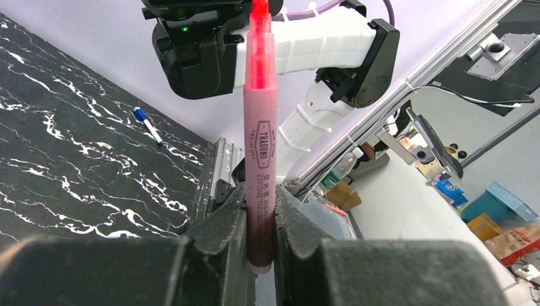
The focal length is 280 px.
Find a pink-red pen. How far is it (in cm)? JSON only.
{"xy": [261, 146], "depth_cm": 9.7}
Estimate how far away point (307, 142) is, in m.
0.466
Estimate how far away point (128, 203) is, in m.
0.447
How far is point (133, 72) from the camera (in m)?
0.680
